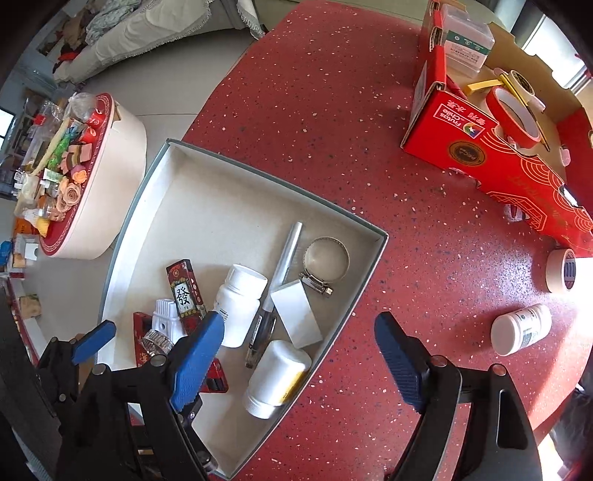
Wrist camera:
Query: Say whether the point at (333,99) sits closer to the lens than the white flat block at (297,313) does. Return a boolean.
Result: False
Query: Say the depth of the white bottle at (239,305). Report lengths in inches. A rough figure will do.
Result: 6 in
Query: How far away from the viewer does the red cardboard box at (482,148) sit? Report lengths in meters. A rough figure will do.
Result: 0.11 m
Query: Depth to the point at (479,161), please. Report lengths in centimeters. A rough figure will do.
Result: 13 cm
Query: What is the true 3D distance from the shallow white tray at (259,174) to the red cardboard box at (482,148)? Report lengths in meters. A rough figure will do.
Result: 0.17 m
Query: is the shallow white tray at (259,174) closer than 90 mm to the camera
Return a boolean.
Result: False
